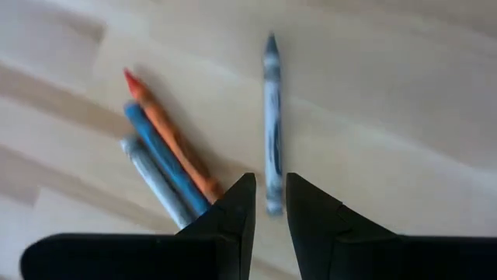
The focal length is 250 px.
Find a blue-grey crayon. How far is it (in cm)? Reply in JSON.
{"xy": [271, 117], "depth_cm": 13.1}
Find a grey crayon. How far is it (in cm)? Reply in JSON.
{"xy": [154, 179], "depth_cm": 13.2}
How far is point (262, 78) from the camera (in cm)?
13.2
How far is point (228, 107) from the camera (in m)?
0.134
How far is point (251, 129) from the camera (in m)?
0.134
